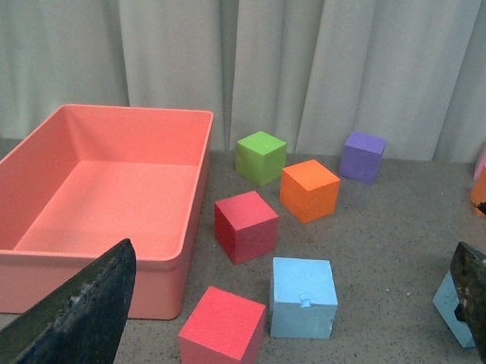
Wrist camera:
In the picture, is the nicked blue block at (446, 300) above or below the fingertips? Below
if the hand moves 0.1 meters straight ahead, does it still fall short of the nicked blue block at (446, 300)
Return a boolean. True
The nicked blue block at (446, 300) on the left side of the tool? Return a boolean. False
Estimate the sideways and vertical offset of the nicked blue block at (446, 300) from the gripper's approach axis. 0.200 meters right and 0.248 meters down
